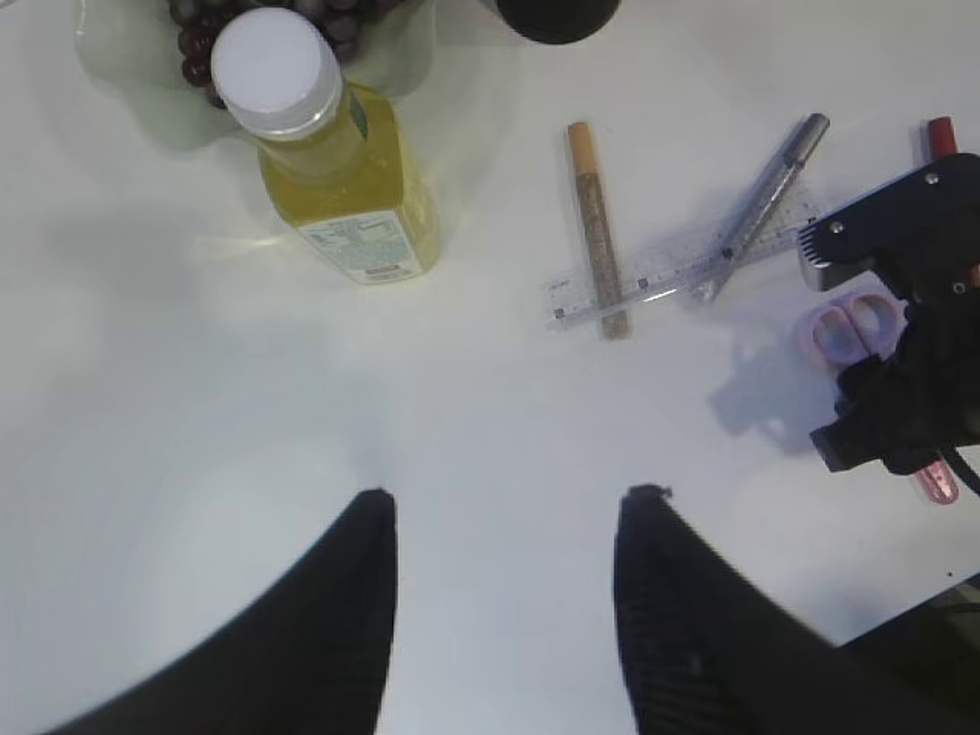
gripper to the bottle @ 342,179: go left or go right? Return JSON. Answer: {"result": "left"}
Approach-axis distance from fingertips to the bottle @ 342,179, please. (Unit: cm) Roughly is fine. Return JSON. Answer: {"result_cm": 20}
